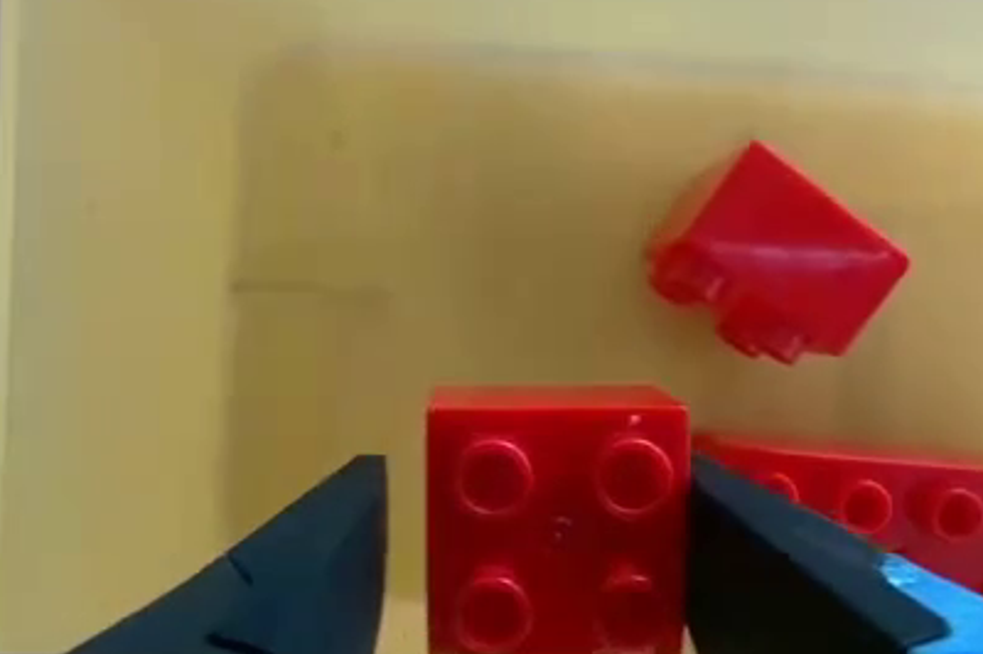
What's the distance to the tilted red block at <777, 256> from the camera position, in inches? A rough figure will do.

Approximately 5in.

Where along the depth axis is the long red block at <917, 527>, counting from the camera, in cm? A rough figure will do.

14cm from the camera.

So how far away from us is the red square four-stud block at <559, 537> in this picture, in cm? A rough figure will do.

It's 10cm away.

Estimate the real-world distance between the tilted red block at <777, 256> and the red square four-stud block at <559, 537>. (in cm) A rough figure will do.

Close to 6cm.

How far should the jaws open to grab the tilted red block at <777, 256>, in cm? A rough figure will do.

It measures about 3cm.

